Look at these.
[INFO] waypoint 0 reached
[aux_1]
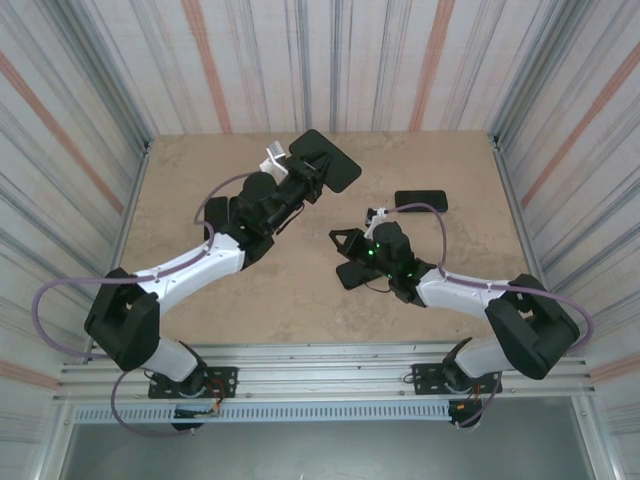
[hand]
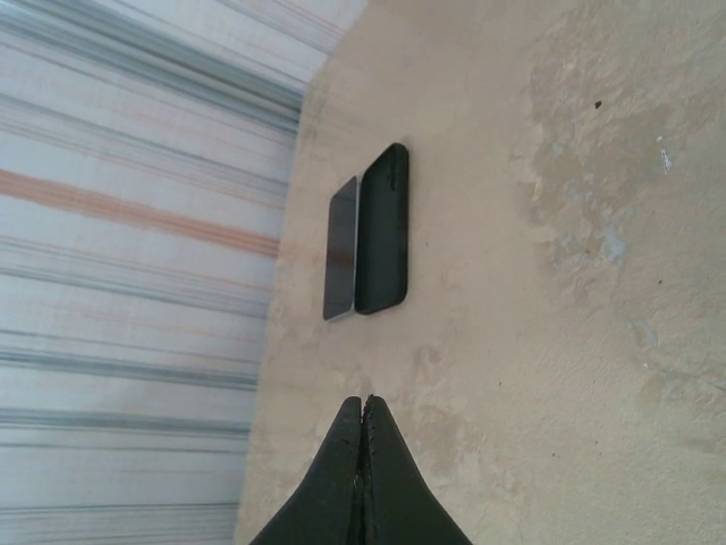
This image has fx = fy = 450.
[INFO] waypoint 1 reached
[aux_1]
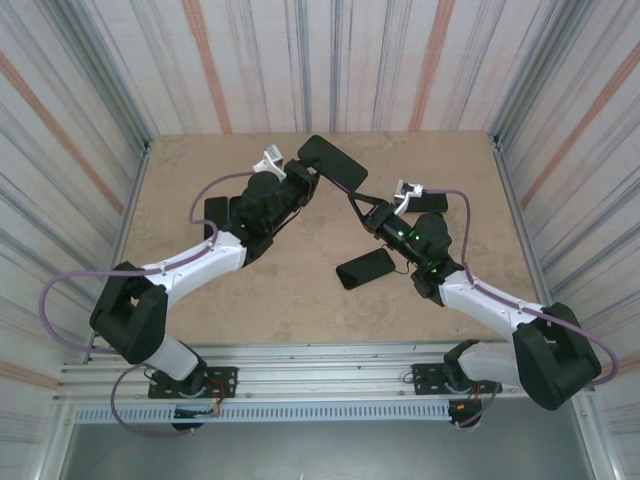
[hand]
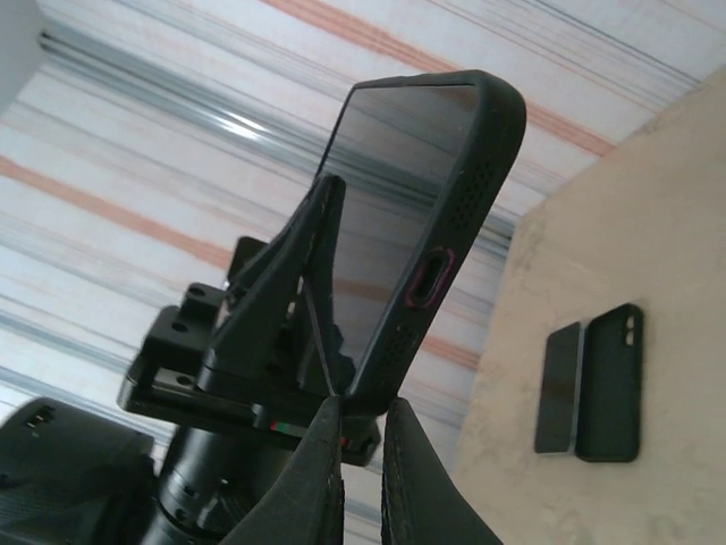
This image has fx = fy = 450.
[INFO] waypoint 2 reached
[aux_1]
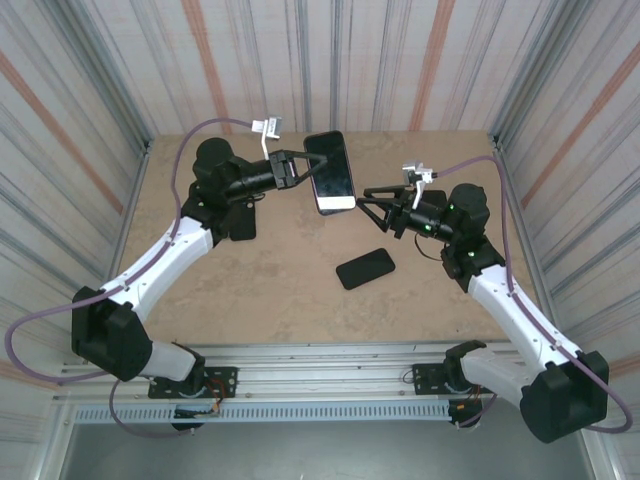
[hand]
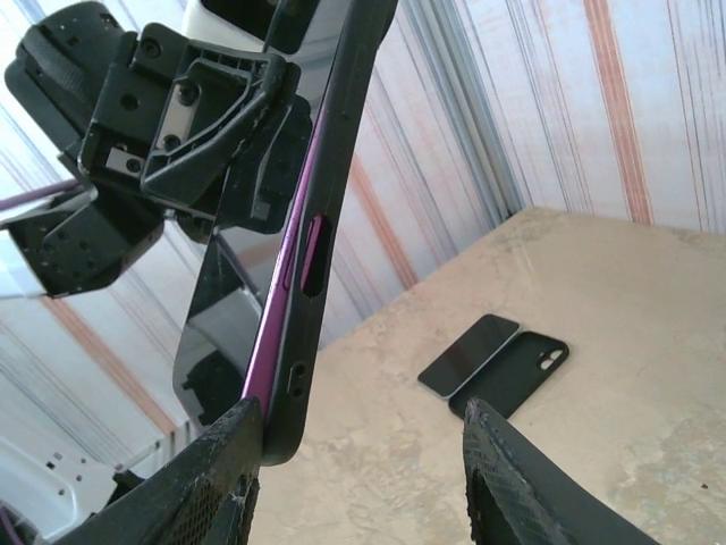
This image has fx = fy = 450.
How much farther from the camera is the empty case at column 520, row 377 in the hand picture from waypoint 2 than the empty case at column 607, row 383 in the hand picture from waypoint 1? 9.3 cm.
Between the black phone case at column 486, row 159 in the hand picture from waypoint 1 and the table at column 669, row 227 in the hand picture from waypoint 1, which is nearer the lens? The black phone case.
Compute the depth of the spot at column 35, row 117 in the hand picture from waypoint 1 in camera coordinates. 79.1 cm.
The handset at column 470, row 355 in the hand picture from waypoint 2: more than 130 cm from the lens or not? No.
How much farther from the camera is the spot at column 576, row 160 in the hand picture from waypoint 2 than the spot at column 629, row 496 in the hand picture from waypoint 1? 35.3 cm.
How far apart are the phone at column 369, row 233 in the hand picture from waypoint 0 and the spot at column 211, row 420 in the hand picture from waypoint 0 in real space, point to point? 43.1 cm.
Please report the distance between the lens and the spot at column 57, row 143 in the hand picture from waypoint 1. 78.5 cm.
